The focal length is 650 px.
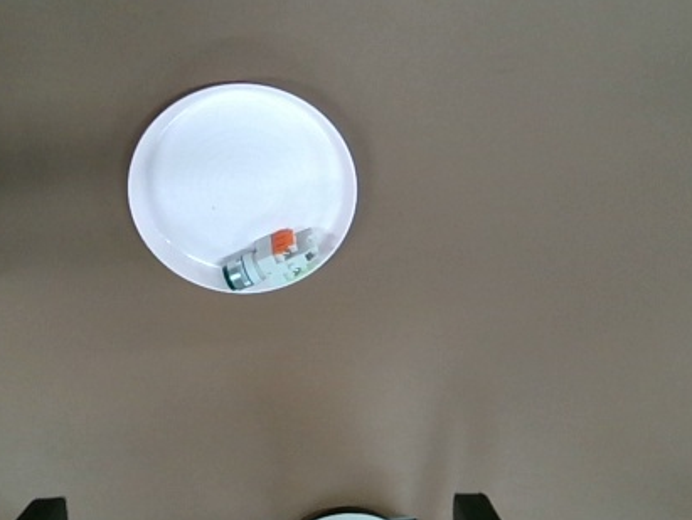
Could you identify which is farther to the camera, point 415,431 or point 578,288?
point 415,431

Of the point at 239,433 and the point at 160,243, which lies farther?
the point at 239,433

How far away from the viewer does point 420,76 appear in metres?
0.51

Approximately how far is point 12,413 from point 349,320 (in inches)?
13.82

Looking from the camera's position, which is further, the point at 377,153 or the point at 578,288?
the point at 578,288

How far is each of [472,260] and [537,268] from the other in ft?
0.21

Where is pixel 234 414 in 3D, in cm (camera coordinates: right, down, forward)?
(-11.5, 15.9, 66.2)

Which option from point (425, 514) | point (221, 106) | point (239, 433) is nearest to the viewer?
point (221, 106)

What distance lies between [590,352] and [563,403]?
0.07 metres

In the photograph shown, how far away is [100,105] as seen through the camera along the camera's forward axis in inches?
19.46

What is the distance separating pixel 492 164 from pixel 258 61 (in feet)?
0.69

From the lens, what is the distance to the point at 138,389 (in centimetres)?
63.3

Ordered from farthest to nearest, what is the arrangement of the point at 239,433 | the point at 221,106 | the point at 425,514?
1. the point at 425,514
2. the point at 239,433
3. the point at 221,106

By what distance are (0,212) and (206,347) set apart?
21.7 centimetres

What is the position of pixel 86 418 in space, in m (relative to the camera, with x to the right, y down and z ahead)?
(-0.263, 0.161, 0.643)

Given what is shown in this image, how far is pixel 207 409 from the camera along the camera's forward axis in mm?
655

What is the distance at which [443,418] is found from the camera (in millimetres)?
696

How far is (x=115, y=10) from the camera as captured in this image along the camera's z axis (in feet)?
1.52

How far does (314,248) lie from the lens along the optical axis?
550mm

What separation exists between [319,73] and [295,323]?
235 mm

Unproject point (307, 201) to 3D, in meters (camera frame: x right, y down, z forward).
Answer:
(-0.033, -0.050, 0.550)

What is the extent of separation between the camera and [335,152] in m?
0.53

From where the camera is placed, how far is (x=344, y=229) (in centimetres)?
55.3
